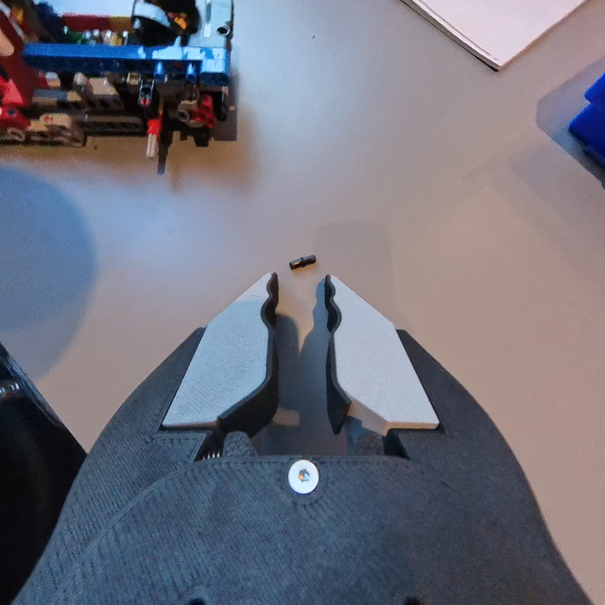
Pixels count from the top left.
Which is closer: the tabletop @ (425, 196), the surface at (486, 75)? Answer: the tabletop @ (425, 196)
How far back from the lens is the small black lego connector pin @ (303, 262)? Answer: 15.3 centimeters
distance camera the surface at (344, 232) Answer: 16.4 centimeters
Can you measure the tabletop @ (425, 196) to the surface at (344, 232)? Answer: 6.3 centimeters
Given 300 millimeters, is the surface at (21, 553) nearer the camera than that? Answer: yes
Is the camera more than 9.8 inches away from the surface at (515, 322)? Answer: no
